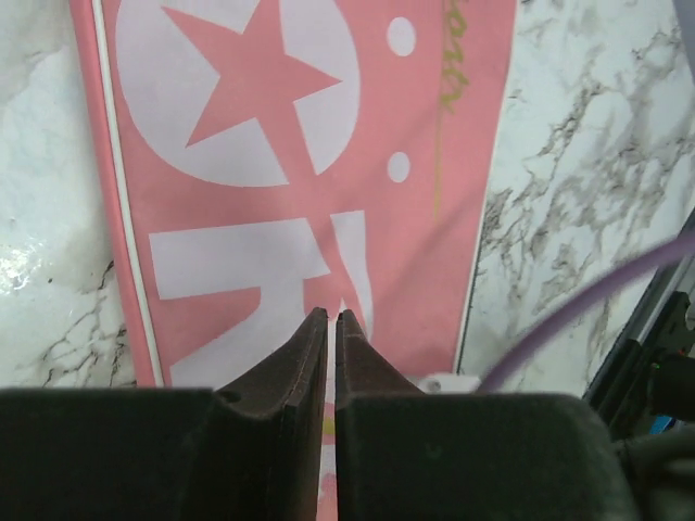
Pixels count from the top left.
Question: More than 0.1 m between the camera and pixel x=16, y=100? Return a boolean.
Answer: true

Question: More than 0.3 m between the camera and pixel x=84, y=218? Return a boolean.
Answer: false

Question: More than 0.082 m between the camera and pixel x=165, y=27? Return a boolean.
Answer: true

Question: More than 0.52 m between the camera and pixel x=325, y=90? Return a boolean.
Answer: false

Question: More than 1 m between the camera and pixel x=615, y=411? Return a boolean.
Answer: false

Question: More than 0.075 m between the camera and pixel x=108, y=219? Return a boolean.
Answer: true

